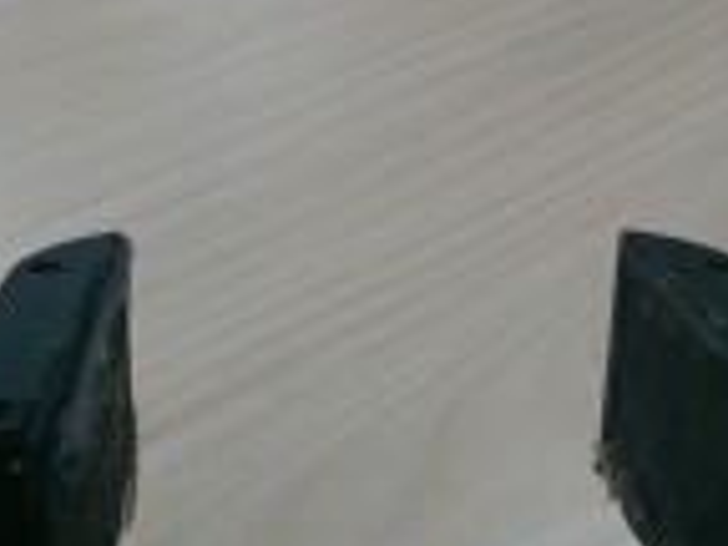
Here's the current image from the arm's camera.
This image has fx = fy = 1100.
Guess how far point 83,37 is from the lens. 331 mm.
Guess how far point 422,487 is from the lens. 206 mm.
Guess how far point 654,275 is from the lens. 96 mm.
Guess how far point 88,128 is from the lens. 294 mm.
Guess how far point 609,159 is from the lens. 281 mm.
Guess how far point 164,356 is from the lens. 231 mm.
